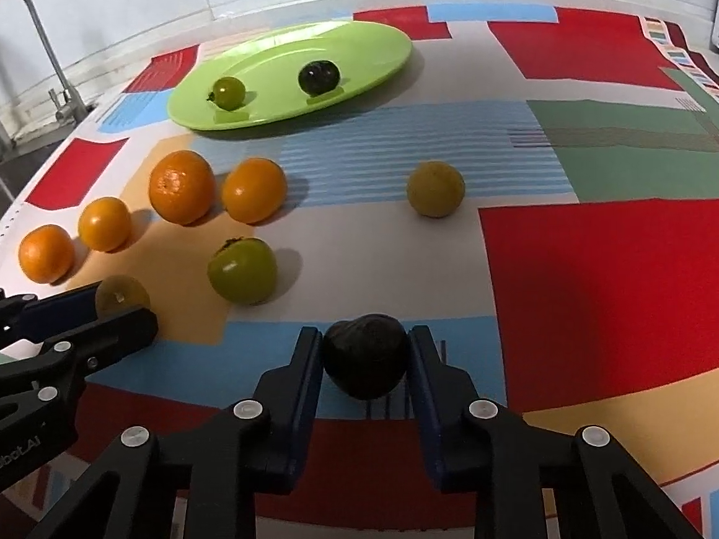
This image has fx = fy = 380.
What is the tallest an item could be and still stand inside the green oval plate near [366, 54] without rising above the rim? approx. 1.6 cm
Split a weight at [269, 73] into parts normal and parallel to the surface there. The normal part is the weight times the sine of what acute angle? approx. 88 degrees
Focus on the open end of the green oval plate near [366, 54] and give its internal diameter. approx. 19.7 cm
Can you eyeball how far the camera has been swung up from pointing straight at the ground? approx. 38 degrees
